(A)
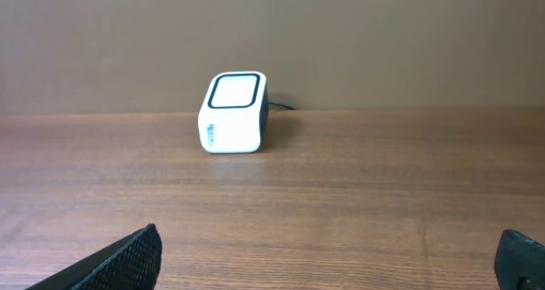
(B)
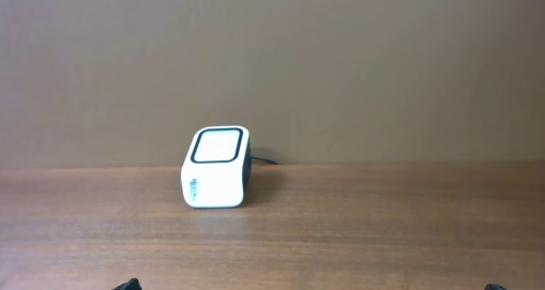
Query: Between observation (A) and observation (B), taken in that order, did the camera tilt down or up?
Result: Up.
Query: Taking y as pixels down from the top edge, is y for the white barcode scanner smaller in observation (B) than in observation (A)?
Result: No.
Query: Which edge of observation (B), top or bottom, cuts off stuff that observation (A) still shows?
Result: Bottom.
